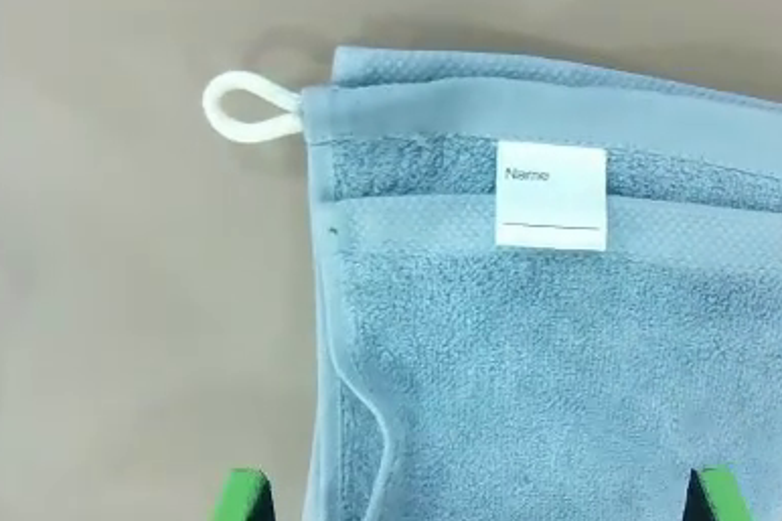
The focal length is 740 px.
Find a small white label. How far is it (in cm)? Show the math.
Location: (550, 189)
Opposite edges: (497, 196), (604, 196)
Apparent span = 604 − 497 = 107 px
True span ≈ 3.0 cm
Distance = focal length × true span ÷ apparent span = 740 × 3.0 ÷ 107 = 20.7 cm
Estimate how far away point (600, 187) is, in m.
0.202
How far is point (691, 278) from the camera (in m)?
0.208
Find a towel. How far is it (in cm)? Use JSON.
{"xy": [523, 402], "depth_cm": 22.1}
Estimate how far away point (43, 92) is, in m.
0.224
